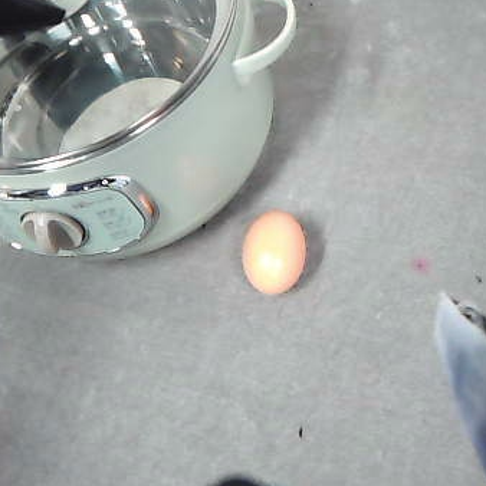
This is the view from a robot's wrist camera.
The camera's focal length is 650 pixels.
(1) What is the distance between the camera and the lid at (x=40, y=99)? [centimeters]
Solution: Approx. 54 cm
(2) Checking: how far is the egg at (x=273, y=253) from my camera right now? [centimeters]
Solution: Approx. 42 cm
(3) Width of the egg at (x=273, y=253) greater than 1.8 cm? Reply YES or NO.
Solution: YES
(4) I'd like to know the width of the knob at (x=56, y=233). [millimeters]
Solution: Approx. 39 mm
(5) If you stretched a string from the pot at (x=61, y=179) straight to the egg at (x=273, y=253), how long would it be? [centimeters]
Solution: Approx. 14 cm
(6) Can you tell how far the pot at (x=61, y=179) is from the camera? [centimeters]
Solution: Approx. 38 cm
